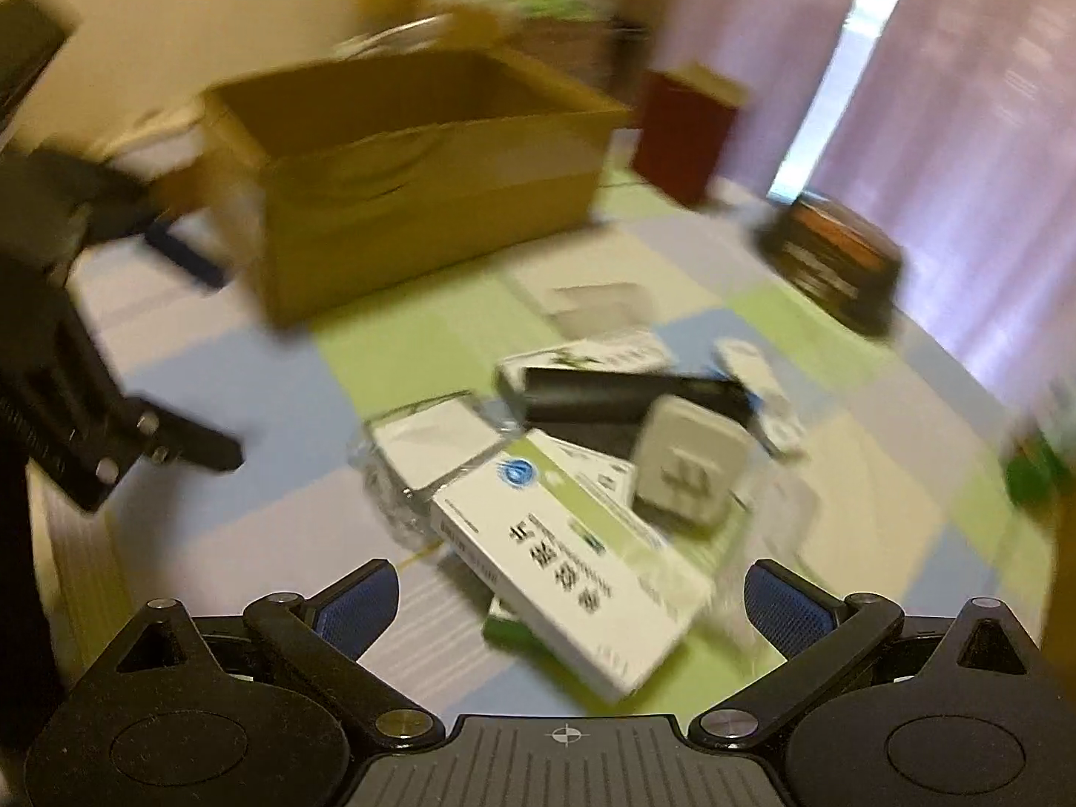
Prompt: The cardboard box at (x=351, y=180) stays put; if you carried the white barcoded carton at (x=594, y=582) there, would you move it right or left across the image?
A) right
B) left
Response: B) left

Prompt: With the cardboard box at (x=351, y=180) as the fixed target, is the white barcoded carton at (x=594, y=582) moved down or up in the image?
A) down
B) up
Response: B) up

